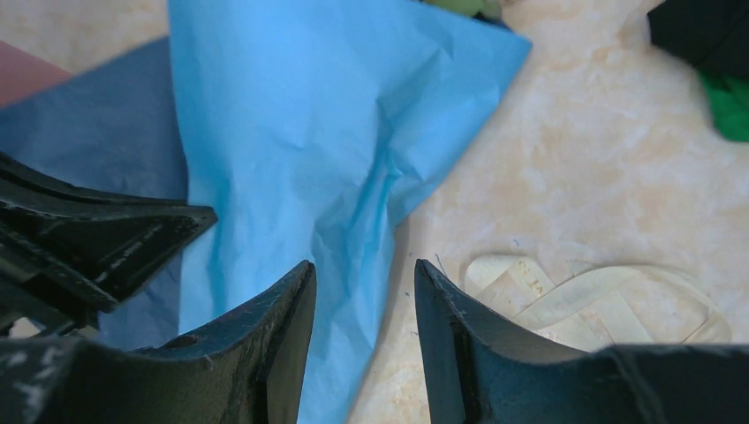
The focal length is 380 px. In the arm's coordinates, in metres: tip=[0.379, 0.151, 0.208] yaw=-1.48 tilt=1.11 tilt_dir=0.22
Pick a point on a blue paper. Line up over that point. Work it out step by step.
Blue paper: pixel (295, 147)
Where the gripper would land: (423, 286)
Gap right in the picture ≈ -0.082 m
Gap up in the picture ≈ 0.100 m
Picture right, in the arm's axes = (cos(yaw), sin(yaw)) = (cos(-1.48), sin(-1.48)) = (0.091, -0.996)
Picture up, in the arm's axes = (-sin(yaw), cos(yaw)) = (0.996, 0.091)
Move = gap right × picture right + gap up × picture up = -0.082 × (0.091, -0.996) + 0.100 × (0.996, 0.091) = (0.092, 0.091) m
New position = tip + move = (0.379, 0.151) + (0.092, 0.091) = (0.471, 0.242) m
Length of the move = √(0.092² + 0.091²) = 0.129 m
Lined up to begin with (within 0.02 m)? 0.129 ≥ 0.02, so no
